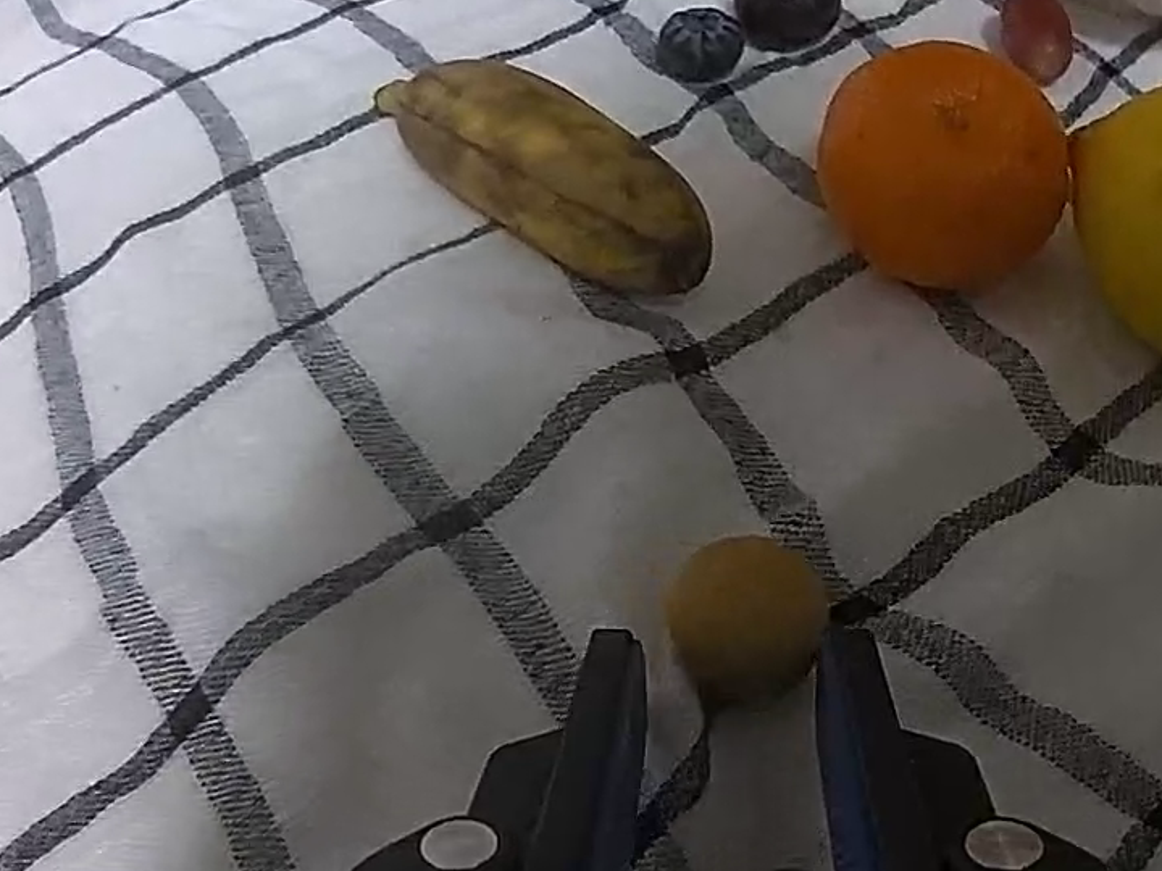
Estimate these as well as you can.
If y coordinates were measured upward from the bottom edge of the photo, which of the small brown round fruit seen at (x=746, y=615) or the grape seen at (x=1033, y=26) would have the smaller y?

the small brown round fruit

Panning a tight window horizontally from the small brown round fruit seen at (x=746, y=615) toward the brown banana: is that a pan to the left or right?

left

If the small brown round fruit seen at (x=746, y=615) and the brown banana were packed in a box in reverse order from how the photo shows them, which side would the brown banana be on, left or right?

right

With y pointing up, when moving the mouse from the brown banana to the small brown round fruit seen at (x=746, y=615), is the vertical offset positive or negative?

negative

Which way should a virtual pan shift the view, right or left, so that the checked cloth seen at (x=97, y=442) drifts toward the centre?

left

